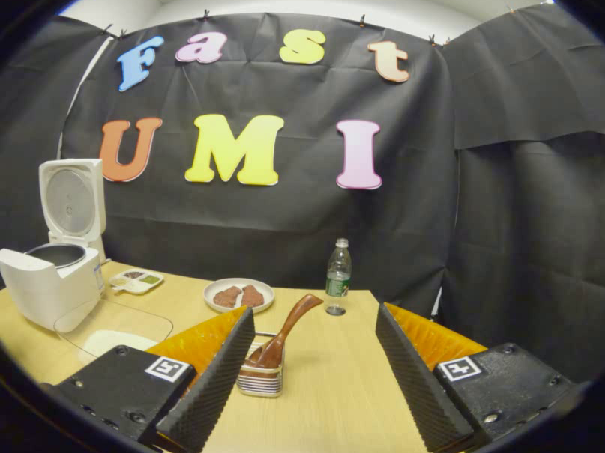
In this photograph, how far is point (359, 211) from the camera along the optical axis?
2.901 feet

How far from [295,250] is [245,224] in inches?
8.44

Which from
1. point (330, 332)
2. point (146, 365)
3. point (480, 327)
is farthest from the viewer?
point (480, 327)

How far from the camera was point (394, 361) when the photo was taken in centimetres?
10.0

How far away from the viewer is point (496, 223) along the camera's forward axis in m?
0.67

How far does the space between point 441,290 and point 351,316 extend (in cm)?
59.9

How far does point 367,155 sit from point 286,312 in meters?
0.68

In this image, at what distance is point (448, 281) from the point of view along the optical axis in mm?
890

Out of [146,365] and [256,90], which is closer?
[146,365]

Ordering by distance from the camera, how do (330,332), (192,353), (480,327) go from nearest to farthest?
1. (192,353)
2. (330,332)
3. (480,327)

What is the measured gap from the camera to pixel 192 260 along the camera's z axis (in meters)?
0.85

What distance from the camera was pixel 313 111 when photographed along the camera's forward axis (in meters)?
0.84

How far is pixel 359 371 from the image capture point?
0.37 metres

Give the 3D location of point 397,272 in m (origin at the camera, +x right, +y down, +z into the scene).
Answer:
(0.393, 0.220, 0.929)

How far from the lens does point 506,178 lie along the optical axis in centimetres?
61.6

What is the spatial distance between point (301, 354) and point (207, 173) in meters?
0.74

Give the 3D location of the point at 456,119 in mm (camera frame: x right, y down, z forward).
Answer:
(693, -541, 813)

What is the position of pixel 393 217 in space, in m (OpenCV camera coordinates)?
(0.359, -0.038, 0.896)

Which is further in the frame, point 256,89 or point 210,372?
point 256,89

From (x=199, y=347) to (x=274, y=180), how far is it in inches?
31.87

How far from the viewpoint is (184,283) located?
707 millimetres

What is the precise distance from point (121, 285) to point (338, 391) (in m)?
0.67

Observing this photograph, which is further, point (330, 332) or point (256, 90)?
point (256, 90)
